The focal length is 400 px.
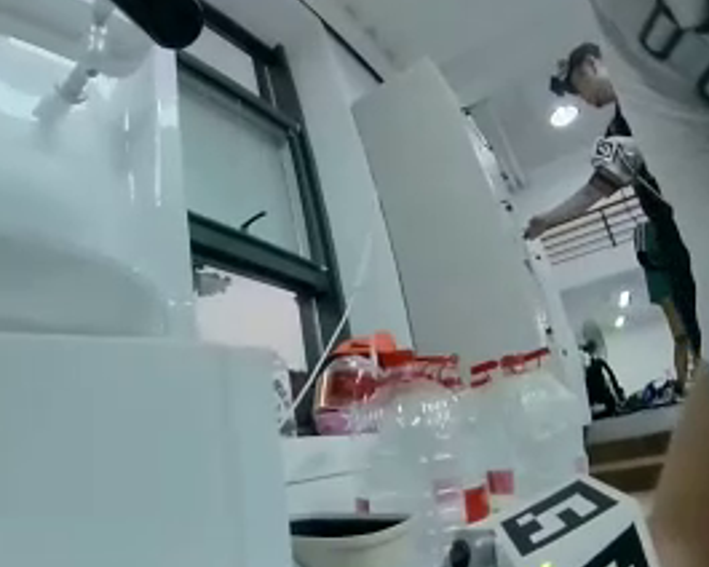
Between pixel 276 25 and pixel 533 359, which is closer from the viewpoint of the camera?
pixel 533 359

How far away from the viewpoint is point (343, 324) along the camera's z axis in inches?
64.28

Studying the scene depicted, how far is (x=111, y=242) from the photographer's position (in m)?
0.25

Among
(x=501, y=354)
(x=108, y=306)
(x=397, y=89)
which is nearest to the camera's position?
(x=108, y=306)

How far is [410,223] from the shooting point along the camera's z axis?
163.1cm

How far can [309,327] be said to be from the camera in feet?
5.49

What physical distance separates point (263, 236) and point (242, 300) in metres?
0.29

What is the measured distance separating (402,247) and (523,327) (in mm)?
528

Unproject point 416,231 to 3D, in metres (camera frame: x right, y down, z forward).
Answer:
(0.232, -0.197, 1.613)

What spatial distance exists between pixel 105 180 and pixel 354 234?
148.5 centimetres

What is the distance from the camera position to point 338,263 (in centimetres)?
174.3

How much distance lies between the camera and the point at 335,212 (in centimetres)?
181.3

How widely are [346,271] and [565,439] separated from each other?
1.05 m

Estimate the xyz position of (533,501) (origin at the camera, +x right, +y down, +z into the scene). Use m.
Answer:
(0.109, 0.115, 0.212)

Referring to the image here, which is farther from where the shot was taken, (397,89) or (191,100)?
(397,89)

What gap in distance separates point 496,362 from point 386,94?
1.30 m

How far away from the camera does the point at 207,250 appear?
48.11 inches

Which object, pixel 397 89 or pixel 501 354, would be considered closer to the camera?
pixel 501 354

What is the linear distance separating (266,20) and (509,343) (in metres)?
2.05

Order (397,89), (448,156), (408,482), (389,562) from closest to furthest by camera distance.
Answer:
(389,562) → (408,482) → (448,156) → (397,89)

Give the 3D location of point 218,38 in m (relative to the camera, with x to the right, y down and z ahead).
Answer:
(-0.632, -1.353, 2.018)

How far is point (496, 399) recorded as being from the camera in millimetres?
984

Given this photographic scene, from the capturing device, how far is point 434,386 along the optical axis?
0.75 metres
